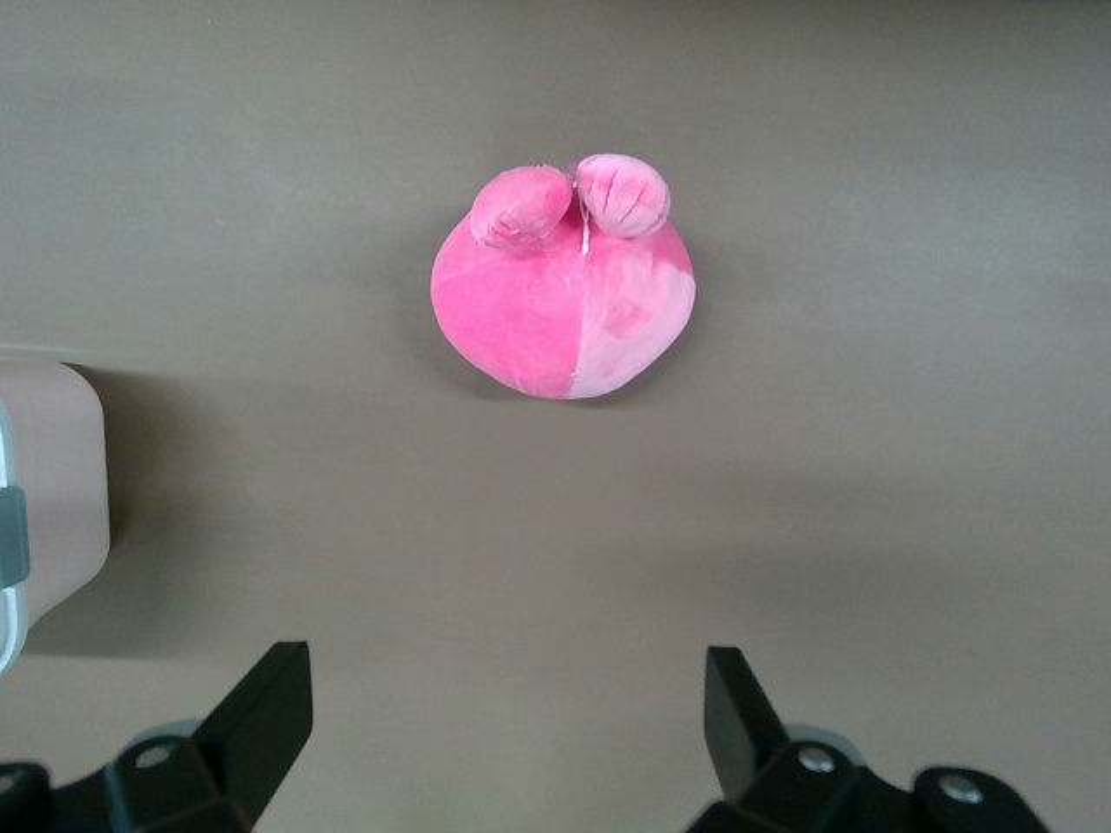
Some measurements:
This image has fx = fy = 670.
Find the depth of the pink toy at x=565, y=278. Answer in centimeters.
40.2 centimeters

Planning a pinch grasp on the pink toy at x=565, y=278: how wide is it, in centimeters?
17.7 centimeters

